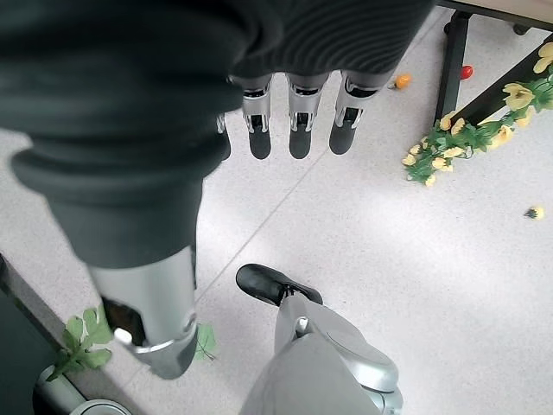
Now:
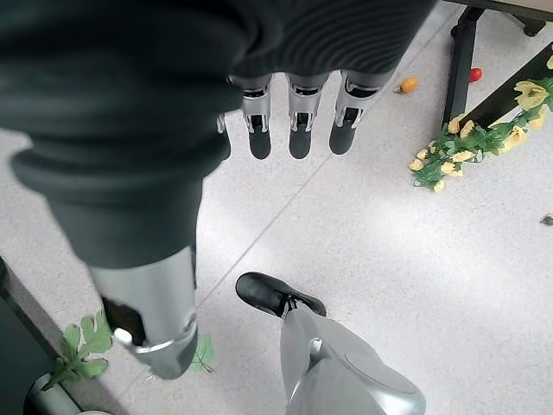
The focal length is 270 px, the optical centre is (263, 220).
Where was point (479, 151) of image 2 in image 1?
[468, 148]
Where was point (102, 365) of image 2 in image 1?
[105, 355]
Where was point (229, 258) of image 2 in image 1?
[229, 251]
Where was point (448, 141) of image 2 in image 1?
[440, 137]
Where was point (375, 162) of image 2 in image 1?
[370, 157]
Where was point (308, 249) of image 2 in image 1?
[305, 241]
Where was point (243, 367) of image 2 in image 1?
[243, 354]
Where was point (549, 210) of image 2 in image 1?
[532, 203]
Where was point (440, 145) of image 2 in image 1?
[432, 141]
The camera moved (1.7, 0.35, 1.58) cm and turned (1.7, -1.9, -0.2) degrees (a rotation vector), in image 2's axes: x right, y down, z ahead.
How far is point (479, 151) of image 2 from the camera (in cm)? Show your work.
Match in image 1: (468, 148)
Lens distortion: small
Without the rotation = (468, 148) rotated by (-1.7, 1.9, 0.2) degrees = (481, 155)
Parallax in y = 155 - 151 = 4 px, too small to triangulate
Depth ≈ 48.7 cm
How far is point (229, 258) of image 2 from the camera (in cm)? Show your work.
Match in image 1: (229, 251)
Lens distortion: small
Without the rotation = (229, 251) rotated by (-1.7, 1.9, 0.2) degrees = (238, 259)
Parallax in x = 238 - 229 = 9 px, too small to triangulate
Depth ≈ 59.1 cm
